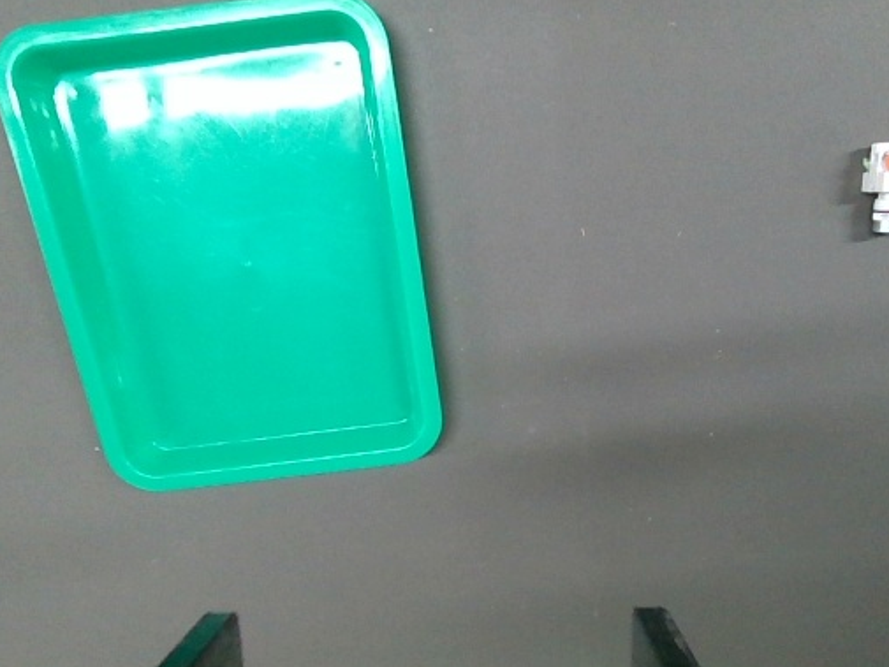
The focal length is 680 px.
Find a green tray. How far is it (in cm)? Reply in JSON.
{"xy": [208, 152], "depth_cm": 48.5}
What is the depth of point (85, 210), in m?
0.492
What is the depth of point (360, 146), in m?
0.486
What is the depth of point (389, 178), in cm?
46.6
